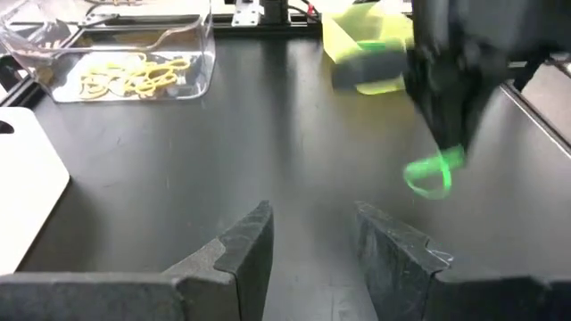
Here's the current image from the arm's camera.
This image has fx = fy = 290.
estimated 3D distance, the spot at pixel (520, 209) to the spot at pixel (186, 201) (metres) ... 0.347
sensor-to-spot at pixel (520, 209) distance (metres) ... 0.297
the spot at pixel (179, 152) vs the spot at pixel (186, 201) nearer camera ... spot at pixel (186, 201)
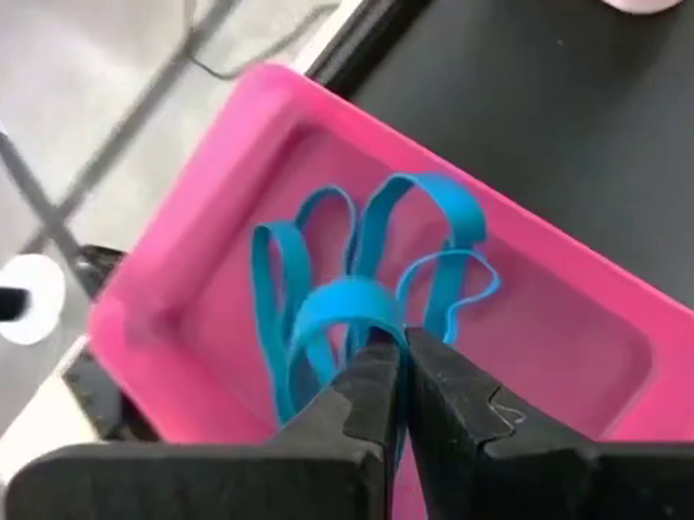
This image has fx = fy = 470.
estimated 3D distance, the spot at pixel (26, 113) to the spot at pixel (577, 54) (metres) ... 1.987
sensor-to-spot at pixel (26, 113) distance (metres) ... 1.709
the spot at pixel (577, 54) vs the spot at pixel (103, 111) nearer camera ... spot at pixel (577, 54)
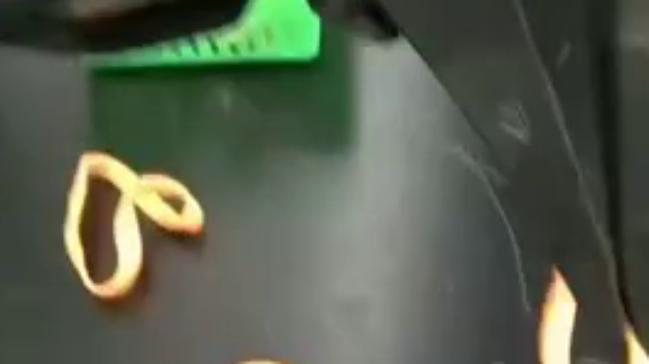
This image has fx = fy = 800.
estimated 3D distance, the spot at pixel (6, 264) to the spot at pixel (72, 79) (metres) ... 0.095
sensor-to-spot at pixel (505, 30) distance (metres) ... 0.120
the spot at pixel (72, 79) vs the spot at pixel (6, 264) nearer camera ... spot at pixel (6, 264)
